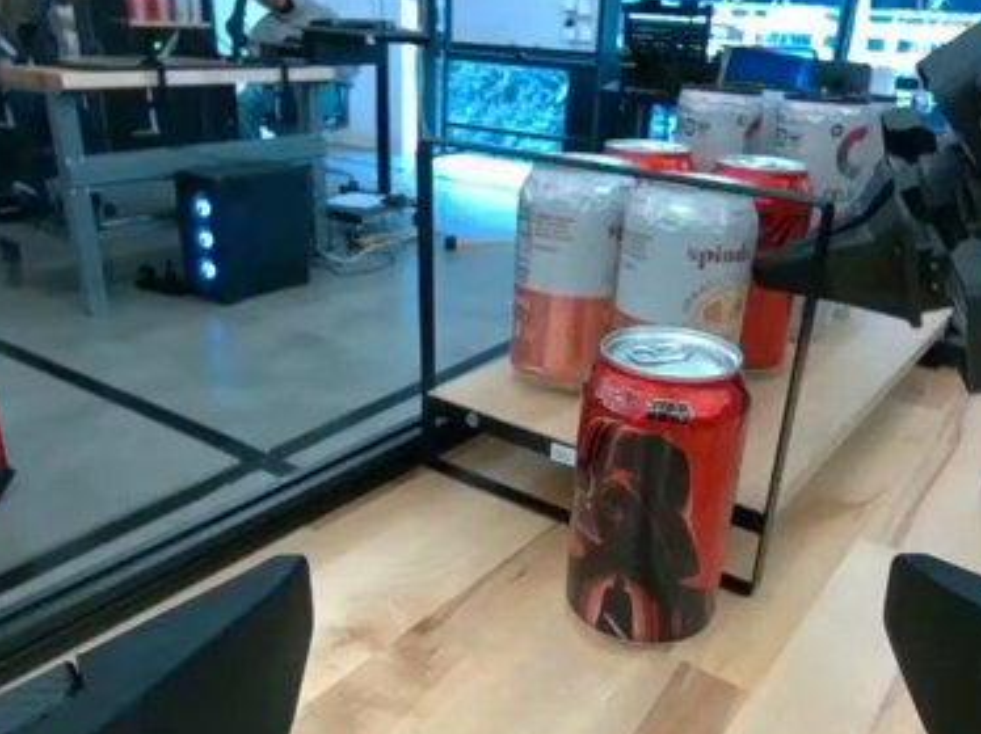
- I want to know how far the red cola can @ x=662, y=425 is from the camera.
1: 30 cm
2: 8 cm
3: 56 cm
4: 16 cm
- 1
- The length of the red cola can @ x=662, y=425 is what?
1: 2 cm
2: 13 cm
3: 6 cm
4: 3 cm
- 2
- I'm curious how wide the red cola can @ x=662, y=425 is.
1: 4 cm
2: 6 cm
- 2
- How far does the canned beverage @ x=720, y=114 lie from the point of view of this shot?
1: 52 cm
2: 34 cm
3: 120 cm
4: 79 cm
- 1
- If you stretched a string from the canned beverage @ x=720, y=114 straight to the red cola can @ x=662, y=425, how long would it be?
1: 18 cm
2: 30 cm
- 2
